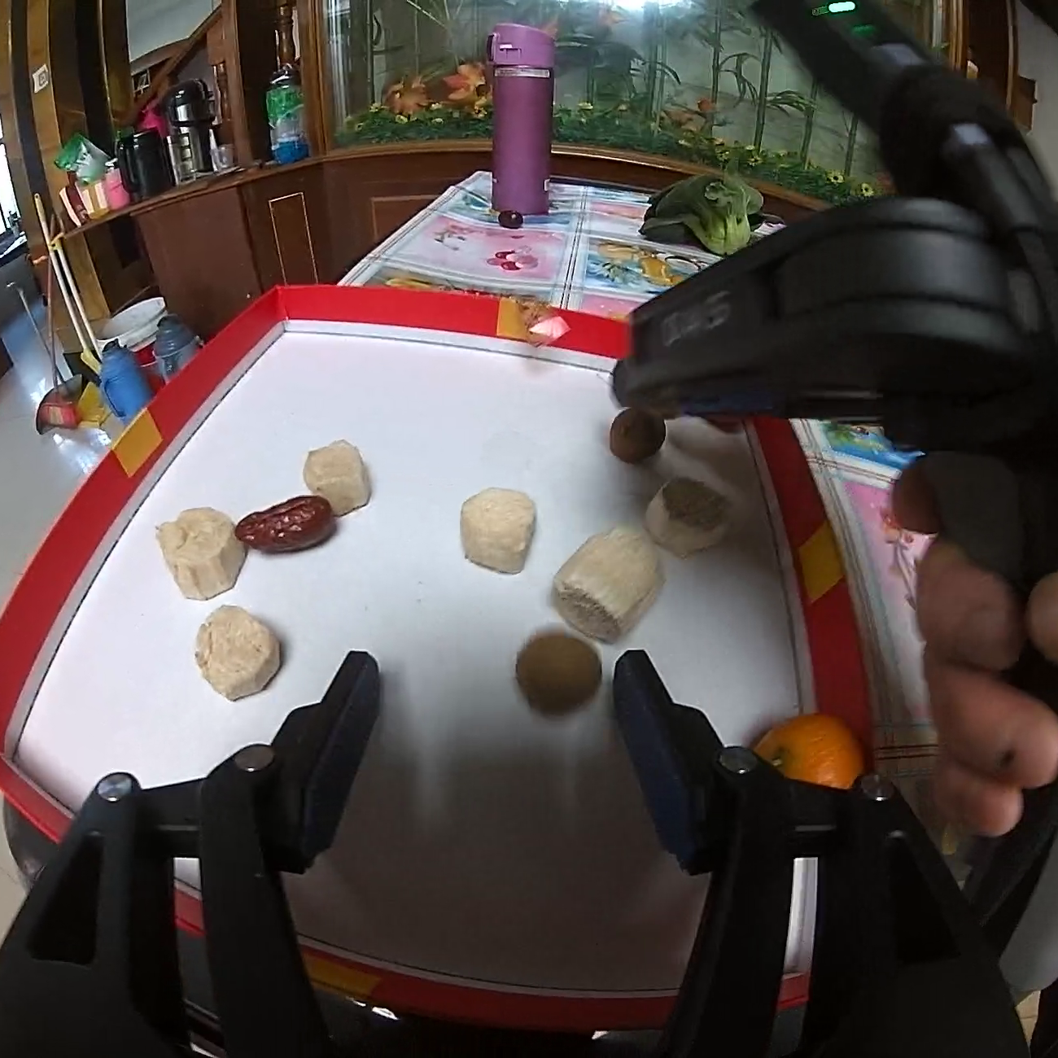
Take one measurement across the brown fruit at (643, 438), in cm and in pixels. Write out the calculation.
Real size ≈ 2.2 cm
Opposite edges: (610, 427), (662, 445)
Apparent size = √((662 − 610)² + (445 − 427)²) = 55 px
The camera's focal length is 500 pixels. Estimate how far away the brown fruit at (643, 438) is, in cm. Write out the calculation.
Depth = focal length × real size ÷ apparent size = 500 × 2.2 ÷ 55 = 20.0 cm
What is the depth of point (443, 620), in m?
0.146
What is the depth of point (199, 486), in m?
0.175
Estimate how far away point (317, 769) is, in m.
0.075
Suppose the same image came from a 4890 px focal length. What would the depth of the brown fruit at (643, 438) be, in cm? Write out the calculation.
Depth = focal length × real size ÷ apparent size = 4890 × 2.2 ÷ 55 = 195.6 cm
